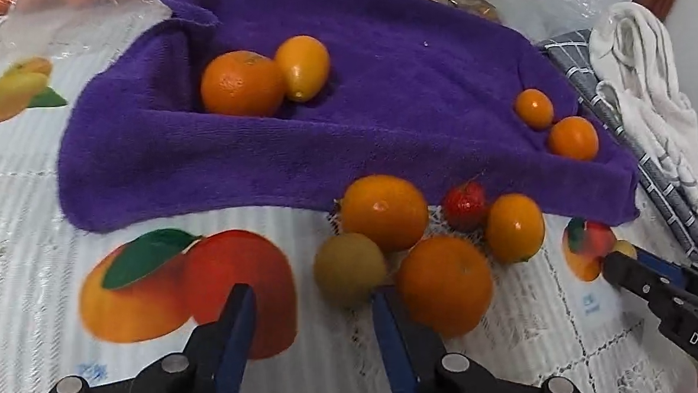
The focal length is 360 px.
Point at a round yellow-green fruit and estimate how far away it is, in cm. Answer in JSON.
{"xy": [351, 267], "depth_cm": 12.1}
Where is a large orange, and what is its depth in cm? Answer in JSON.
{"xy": [443, 281], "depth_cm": 12.0}
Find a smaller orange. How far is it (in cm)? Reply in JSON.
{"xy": [574, 139], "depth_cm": 20.5}
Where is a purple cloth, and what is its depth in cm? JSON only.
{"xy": [426, 80], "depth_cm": 24.7}
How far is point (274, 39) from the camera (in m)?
0.237
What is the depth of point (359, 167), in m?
0.148
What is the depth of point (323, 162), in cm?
14.4
